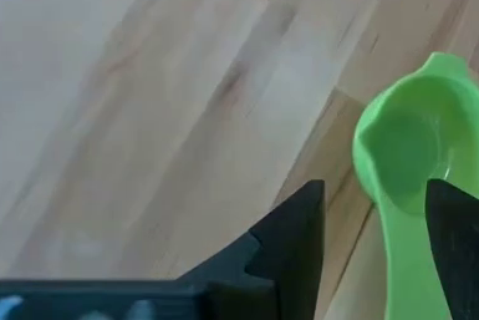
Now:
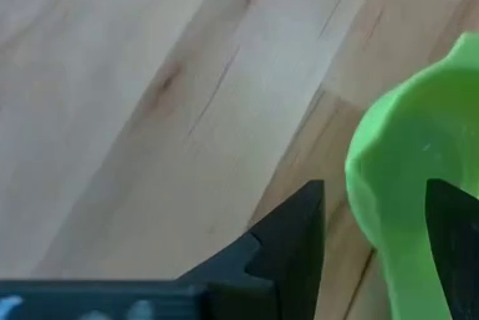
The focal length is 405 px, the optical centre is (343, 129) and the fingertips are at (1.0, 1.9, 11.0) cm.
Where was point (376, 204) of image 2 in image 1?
[375, 170]
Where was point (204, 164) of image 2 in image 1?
[253, 143]
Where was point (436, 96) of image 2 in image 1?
[415, 96]
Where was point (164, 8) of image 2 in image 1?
[228, 33]
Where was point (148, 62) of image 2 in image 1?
[216, 72]
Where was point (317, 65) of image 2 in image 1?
[332, 73]
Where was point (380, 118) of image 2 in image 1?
[375, 111]
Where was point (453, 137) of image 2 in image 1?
[429, 126]
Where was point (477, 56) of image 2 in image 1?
[443, 69]
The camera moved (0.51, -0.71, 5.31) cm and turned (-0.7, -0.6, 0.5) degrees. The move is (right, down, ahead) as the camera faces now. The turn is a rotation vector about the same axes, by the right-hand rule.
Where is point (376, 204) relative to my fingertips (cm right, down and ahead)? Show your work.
Match in image 1: (375, 170)
Lens distortion: small
With the camera's turn undone = (375, 170) rotated by (0.7, 0.6, -0.5) degrees = (380, 165)
Shift in y = 165 - 204 = -39 px
Pixels from centre = 165 - 129 = 36 px
Depth = (focal length · move down - pixels from centre · move ahead) / shift = (405 · (-0.71) - 36 · 5.31) / (-39) = (-287.55 - 191.16) / (-39) = -478.71 / (-39) = 12.3 cm
Right of the camera = (x - centre x) · depth / focal length = (376 - 343) · 12.3 / 405 = 1.0 cm
Down from the camera = (y - centre y) · depth / focal length = (204 - 129) · 12.3 / 405 = 2.3 cm
Offset = (right, down, depth) - fingertips = (1.0, 2.3, 12.3) - (1.0, 1.9, 11.0) = (0.0, 0.4, 1.3) cm
Between the fingers? maybe
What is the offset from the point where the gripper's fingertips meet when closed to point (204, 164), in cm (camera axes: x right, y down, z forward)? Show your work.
Match in image 1: (253, 143)
Lens distortion: small
With the camera's turn undone = (253, 143) rotated by (0.7, 0.6, -0.5) degrees = (258, 139)
Shift in x = 258 - 204 = 54 px
Pixels from centre = 258 - 343 = -85 px
Depth = (focal length · move right - pixels from centre · move ahead) / shift = (405 · 0.51 - (-85) · 5.31) / 54 = (206.55 - (-451.35)) / 54 = 657.9 / 54 = 12.2 cm
Right of the camera = (x - centre x) · depth / focal length = (204 - 343) · 12.2 / 405 = -4.2 cm
Down from the camera = (y - centre y) · depth / focal length = (164 - 129) · 12.2 / 405 = 1.1 cm
Offset = (right, down, depth) - fingertips = (-4.2, 1.1, 12.2) - (1.0, 1.9, 11.0) = (-5.2, -0.8, 1.2) cm
Between the fingers? no
